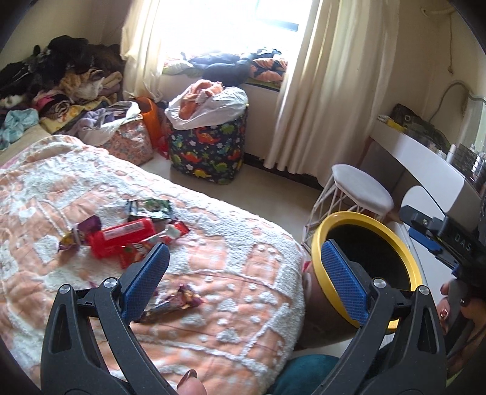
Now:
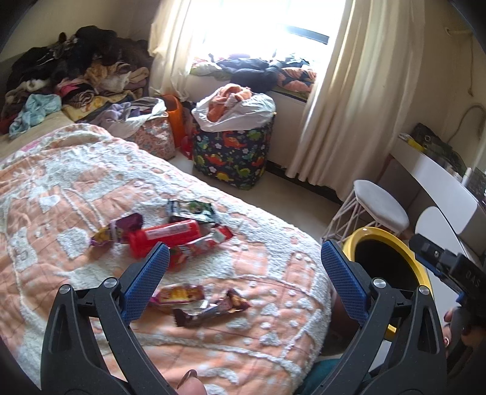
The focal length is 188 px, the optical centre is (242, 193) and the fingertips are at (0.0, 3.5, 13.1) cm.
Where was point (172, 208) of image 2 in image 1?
[130, 208]
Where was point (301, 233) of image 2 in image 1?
[267, 223]
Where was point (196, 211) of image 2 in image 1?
[153, 208]
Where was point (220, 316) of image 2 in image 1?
[172, 312]
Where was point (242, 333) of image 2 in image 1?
[197, 329]
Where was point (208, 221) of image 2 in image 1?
[164, 218]
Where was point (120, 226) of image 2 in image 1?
[81, 229]
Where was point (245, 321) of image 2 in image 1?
[200, 317]
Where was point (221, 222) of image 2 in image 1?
[178, 218]
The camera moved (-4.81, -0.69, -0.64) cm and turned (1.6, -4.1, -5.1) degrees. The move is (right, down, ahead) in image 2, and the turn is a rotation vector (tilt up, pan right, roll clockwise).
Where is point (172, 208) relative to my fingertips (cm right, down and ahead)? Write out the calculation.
Match in image 1: (130, 208)
Lens distortion: too large to triangulate
Estimated depth ≈ 25.7 cm
Right of the camera ≈ -10.2 cm
Down from the camera ≈ 2.2 cm
From the fingertips = (right, down, depth) - fingertips = (-10.2, 2.2, 25.7) - (0.0, 3.5, 13.1) = (-10.2, -1.3, 12.6) cm
Between the fingers? no
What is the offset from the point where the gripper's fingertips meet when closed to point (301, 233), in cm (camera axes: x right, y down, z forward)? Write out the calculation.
Match in image 1: (267, 223)
Lens distortion: too large to triangulate
Estimated depth ≈ 32.9 cm
Right of the camera ≈ 10.9 cm
Down from the camera ≈ 7.5 cm
From the fingertips = (right, down, depth) - fingertips = (10.9, 7.5, 32.9) - (0.0, 3.5, 13.1) = (10.9, 4.0, 19.8) cm
Between the fingers? no
